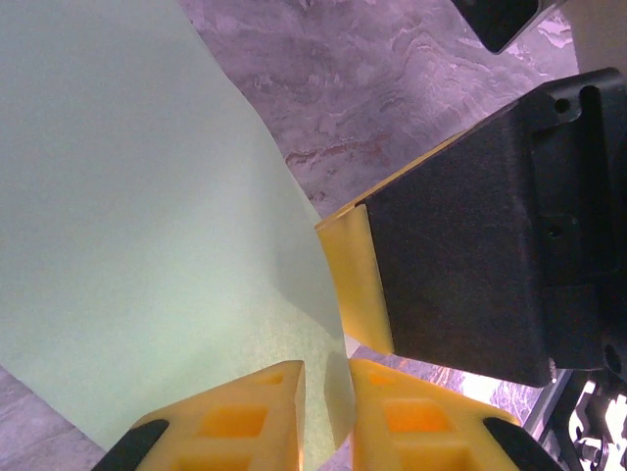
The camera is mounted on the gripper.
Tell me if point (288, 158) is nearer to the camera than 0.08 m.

Nope.

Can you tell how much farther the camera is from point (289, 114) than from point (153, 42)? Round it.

0.03 m.

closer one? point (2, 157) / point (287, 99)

Point (2, 157).

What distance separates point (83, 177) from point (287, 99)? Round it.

0.07 m.

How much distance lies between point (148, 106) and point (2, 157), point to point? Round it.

0.04 m.

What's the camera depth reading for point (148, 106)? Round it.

0.11 m.

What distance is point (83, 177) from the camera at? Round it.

0.10 m.

